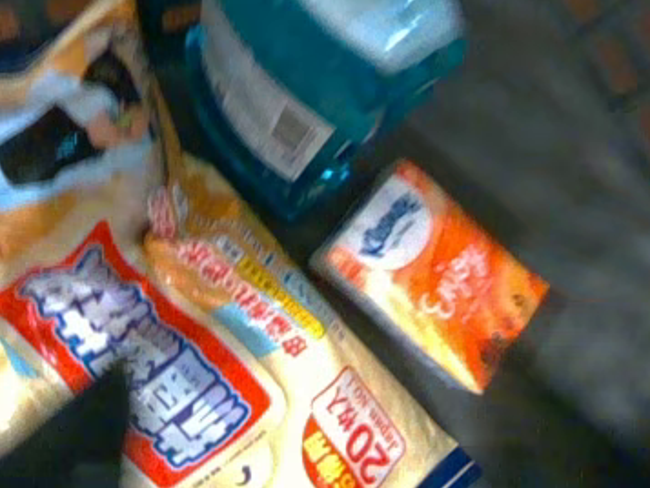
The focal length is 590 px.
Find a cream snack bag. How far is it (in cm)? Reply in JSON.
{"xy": [28, 206], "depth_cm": 16.0}
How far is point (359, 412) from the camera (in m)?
0.193
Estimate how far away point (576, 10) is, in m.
0.259
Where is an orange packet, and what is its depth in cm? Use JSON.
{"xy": [419, 264], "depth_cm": 20.9}
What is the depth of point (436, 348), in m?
0.206
